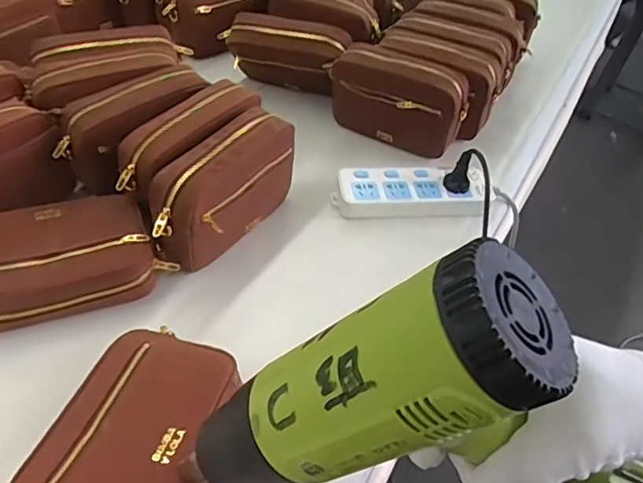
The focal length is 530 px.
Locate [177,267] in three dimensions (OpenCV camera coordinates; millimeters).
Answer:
(-154, 28, 566)

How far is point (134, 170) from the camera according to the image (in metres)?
0.566

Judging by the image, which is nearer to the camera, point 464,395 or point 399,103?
point 464,395

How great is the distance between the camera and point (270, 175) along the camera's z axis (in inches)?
24.43

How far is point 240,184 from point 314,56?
27.9cm

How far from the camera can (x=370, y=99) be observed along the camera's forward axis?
2.398 feet

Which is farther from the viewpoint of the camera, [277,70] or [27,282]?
[277,70]

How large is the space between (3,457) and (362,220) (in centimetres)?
43.9

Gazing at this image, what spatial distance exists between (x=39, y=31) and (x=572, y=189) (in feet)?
4.657

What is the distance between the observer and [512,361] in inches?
7.47

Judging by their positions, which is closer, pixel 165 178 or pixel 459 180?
pixel 165 178

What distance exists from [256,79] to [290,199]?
273mm

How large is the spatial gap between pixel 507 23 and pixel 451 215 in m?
0.356

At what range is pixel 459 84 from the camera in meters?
0.682

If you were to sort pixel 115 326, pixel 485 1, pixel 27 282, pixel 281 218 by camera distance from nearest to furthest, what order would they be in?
pixel 27 282 < pixel 115 326 < pixel 281 218 < pixel 485 1

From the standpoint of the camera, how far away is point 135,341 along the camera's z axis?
1.551 feet

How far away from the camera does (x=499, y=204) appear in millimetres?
704

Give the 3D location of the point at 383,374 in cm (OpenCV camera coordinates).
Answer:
(2.6, 5.5, 22.0)

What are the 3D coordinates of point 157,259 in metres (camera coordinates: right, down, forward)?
(-0.173, 0.020, 0.562)

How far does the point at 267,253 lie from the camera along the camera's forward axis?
62.5 centimetres

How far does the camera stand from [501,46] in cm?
75.4

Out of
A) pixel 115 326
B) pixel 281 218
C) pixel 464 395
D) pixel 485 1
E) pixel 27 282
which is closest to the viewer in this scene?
pixel 464 395

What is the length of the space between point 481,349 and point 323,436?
3.64 inches
